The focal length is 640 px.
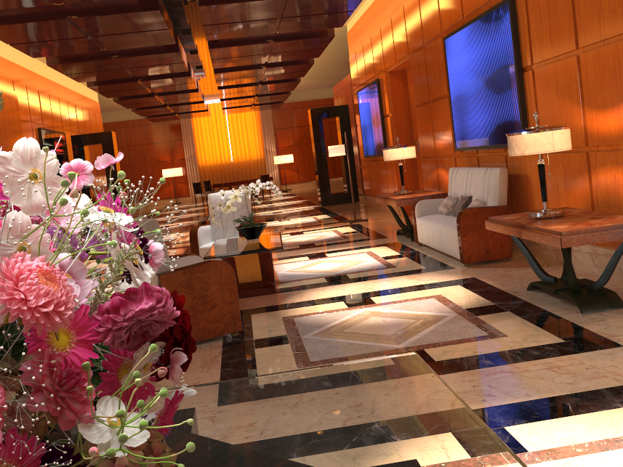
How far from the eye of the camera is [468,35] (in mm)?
7253

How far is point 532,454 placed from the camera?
262 cm

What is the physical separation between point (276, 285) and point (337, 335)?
7.04ft

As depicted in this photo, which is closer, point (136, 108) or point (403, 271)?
point (403, 271)

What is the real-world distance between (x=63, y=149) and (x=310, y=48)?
6950 mm

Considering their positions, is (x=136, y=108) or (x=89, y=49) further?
(x=136, y=108)

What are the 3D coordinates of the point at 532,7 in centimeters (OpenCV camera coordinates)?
(202, -207, 580)

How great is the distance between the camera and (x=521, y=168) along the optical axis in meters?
6.54

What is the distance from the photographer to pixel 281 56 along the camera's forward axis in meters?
12.2

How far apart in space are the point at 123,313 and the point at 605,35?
499 cm

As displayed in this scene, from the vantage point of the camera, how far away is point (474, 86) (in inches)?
288

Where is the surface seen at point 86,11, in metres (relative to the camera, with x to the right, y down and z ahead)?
(-2.73, -2.68, 7.61)

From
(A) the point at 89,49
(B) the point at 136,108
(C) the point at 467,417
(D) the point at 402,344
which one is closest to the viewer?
(C) the point at 467,417

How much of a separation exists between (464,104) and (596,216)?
333 cm

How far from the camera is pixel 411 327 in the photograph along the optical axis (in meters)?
4.58

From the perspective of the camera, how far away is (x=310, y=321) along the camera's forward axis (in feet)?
16.7

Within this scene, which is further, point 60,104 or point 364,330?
point 60,104

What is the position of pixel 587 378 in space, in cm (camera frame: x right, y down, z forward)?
(139, 73, 331)

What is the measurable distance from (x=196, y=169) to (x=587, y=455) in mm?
25528

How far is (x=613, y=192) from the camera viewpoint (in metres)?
5.01

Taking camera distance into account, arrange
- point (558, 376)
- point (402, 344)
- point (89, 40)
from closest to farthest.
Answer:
point (558, 376) < point (402, 344) < point (89, 40)

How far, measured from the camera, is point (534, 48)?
5883 millimetres

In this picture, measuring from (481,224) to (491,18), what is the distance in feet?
7.09
